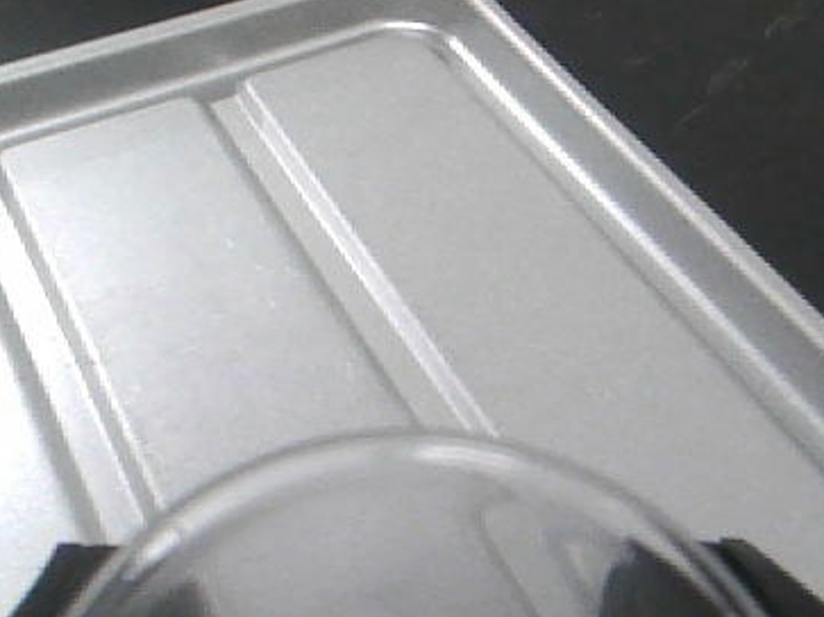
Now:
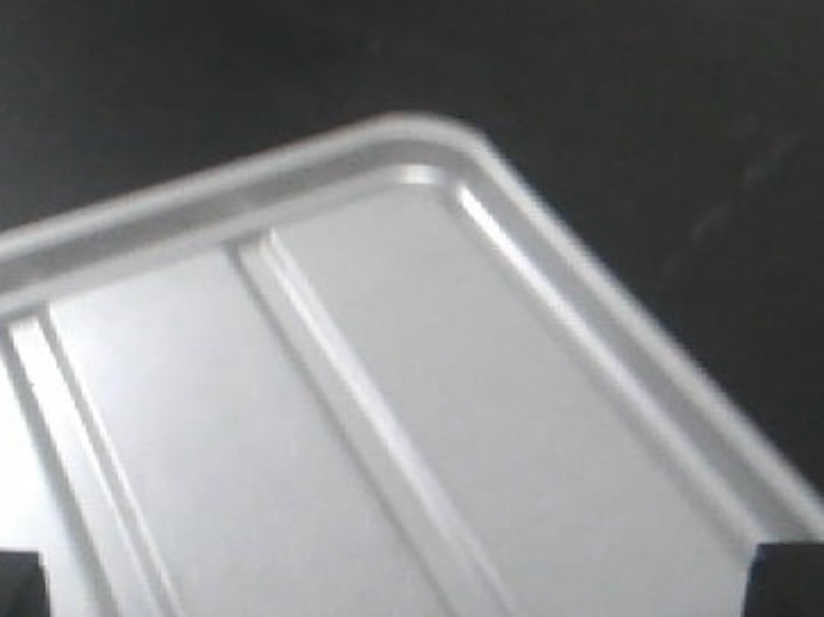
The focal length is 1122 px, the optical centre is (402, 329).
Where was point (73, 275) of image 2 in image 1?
[29, 127]
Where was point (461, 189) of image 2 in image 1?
[455, 39]
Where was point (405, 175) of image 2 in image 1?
[393, 26]
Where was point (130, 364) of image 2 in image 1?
[90, 214]
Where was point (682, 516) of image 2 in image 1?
[696, 366]
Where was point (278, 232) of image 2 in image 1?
[253, 83]
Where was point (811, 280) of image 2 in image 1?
out of view
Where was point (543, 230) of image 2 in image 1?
[544, 74]
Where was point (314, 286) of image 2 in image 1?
[293, 137]
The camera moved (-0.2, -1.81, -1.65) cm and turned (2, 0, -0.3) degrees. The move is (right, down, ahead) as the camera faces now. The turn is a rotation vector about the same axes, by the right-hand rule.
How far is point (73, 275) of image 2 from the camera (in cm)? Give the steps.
Same point in image 1: (29, 127)
Lens distortion: small
Corrected for the turn = (29, 127) rotated by (-2, 0, 0.3) degrees = (32, 165)
Parallax in y = 165 - 275 = -110 px
Pixels from centre = 165 - 329 = -164 px
Depth = (focal length × move down - pixels from centre × move ahead) / parallax = (1122 × (-1.81) - (-164) × (-1.65)) / (-110) = (-2030.82 - 270.6) / (-110) = -2301.42 / (-110) = 20.9 cm
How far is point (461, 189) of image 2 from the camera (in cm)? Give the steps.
Same point in image 1: (455, 39)
Lens distortion: small
Corrected for the turn = (455, 39) rotated by (-2, 0, 0.3) degrees = (456, 81)
Parallax in y = 81 - 189 = -108 px
Pixels from centre = 81 - 329 = -248 px
Depth = (focal length × move down - pixels from centre × move ahead) / parallax = (1122 × (-1.81) - (-248) × (-1.65)) / (-108) = (-2030.82 - 409.2) / (-108) = -2440.02 / (-108) = 22.6 cm
